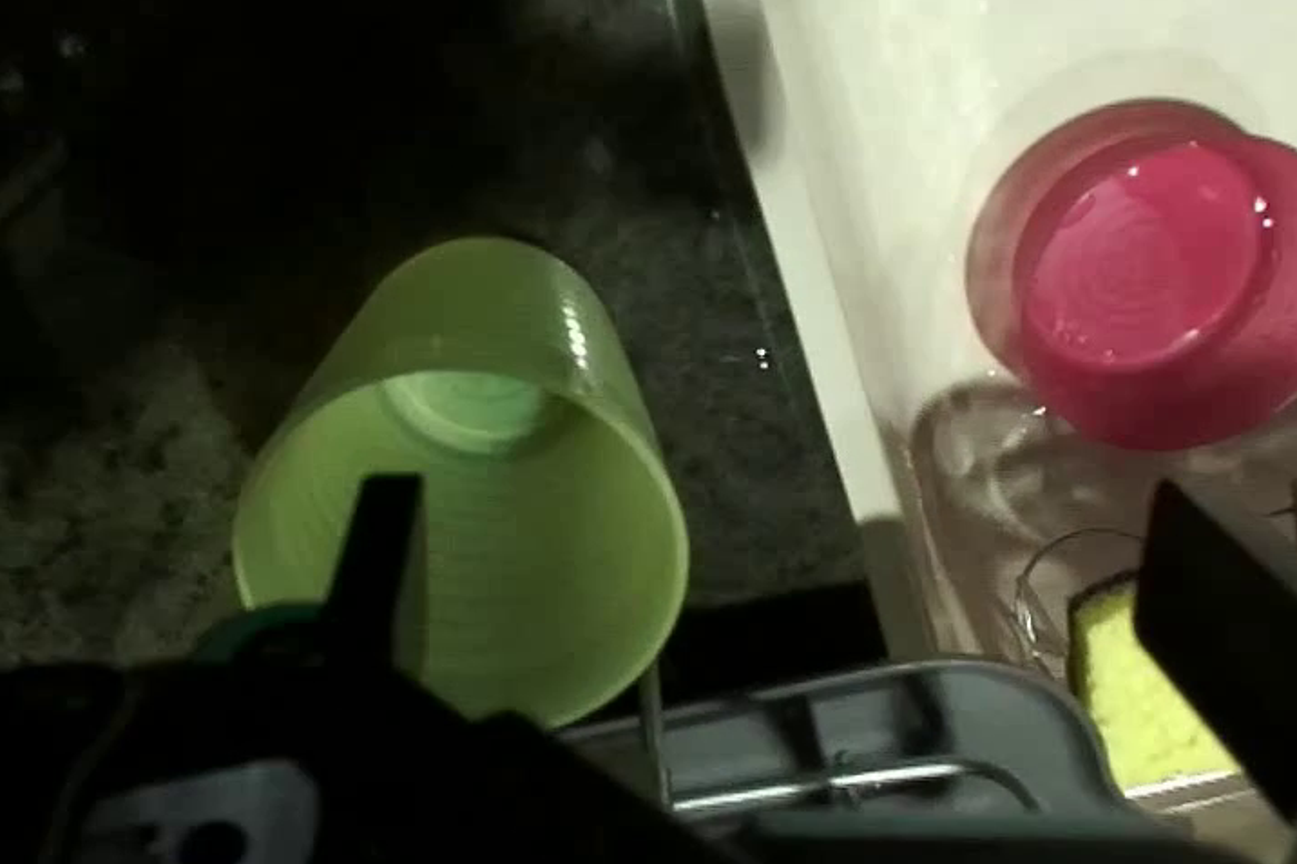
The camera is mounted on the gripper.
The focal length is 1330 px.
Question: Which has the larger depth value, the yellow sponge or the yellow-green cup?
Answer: The yellow sponge

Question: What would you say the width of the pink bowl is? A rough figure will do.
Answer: 13 centimetres

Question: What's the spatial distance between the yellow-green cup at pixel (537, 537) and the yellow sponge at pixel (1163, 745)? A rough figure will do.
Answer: 25 centimetres

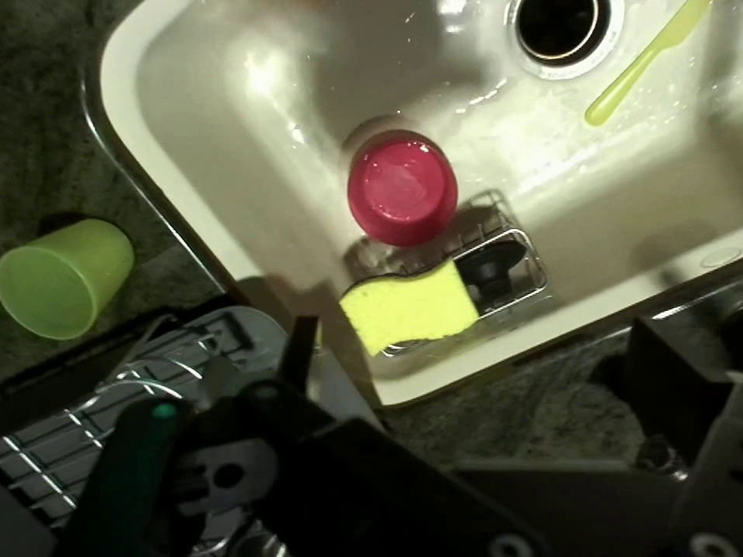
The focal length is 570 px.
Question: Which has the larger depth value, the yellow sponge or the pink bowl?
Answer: The pink bowl

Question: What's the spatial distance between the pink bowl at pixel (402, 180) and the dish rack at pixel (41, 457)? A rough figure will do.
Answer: 47 centimetres

